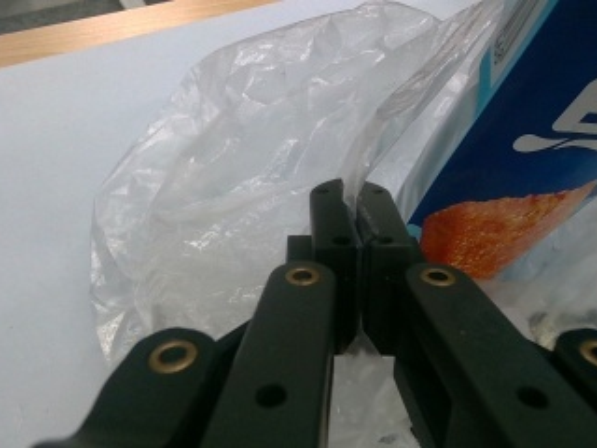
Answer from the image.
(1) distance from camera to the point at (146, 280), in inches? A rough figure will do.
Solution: 8 inches
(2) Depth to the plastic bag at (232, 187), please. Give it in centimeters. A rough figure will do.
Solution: 22 centimeters
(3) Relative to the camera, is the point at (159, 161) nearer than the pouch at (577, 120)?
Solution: no
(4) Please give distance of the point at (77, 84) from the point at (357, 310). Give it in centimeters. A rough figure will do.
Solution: 28 centimeters
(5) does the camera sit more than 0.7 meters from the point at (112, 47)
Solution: no
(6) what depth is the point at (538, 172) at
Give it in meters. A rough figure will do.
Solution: 0.12 meters
